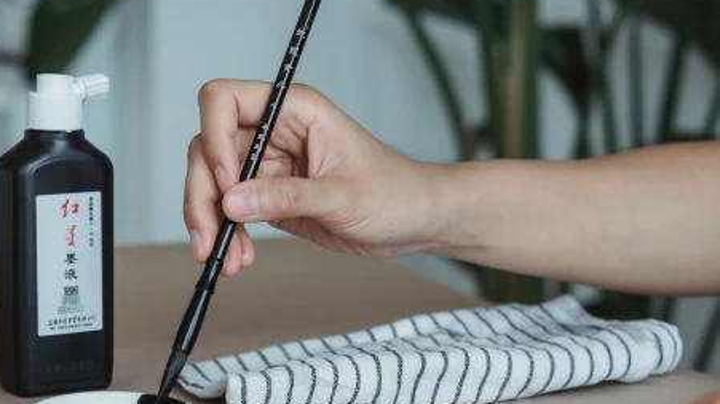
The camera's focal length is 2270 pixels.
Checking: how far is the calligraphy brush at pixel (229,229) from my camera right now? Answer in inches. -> 43 in
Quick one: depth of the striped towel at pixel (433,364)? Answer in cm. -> 108 cm
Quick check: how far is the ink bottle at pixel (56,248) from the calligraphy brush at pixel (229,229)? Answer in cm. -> 8 cm
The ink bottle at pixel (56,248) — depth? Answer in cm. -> 108 cm
